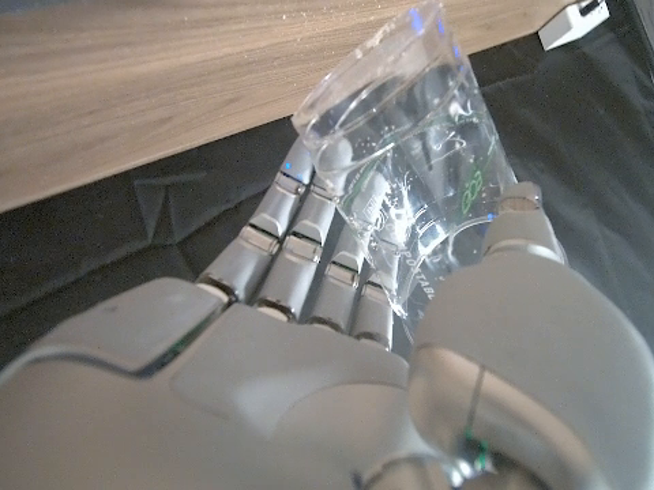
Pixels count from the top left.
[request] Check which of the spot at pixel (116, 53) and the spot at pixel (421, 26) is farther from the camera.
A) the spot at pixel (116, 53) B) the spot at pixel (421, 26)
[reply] A
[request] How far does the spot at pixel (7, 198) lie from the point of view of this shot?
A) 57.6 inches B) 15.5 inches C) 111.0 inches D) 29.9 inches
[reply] B
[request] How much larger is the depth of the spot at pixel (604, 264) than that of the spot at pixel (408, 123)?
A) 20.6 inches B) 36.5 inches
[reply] A
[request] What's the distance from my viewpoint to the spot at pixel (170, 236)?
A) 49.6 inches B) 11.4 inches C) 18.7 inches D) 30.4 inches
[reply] C
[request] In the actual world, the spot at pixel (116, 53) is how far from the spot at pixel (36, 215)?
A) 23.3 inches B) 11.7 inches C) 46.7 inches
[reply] B
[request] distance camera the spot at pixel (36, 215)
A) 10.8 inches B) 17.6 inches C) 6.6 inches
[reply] B
